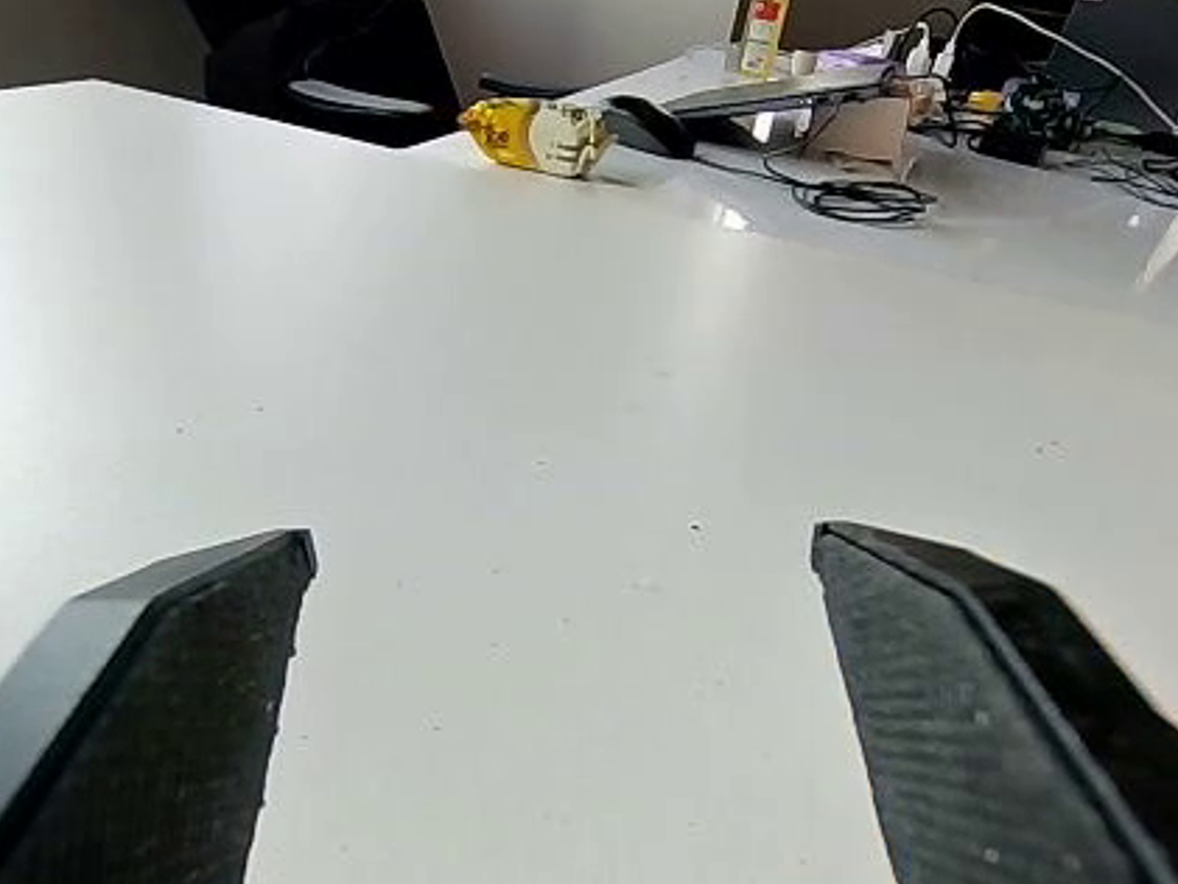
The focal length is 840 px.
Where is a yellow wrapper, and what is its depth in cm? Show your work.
Position in the image: (524, 132)
Endpoints: (461, 124), (608, 147)
Size in pixels = sqrt((608 - 461)^2 + (147 - 124)^2) = 149 px
Physical size: about 10.2 cm
Distance from the camera = focal length * physical size / size in pixels = 840 * 10.2 / 149 = 57.5 cm
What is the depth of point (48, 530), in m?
0.21
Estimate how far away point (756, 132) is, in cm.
90.9
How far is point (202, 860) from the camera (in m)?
0.07
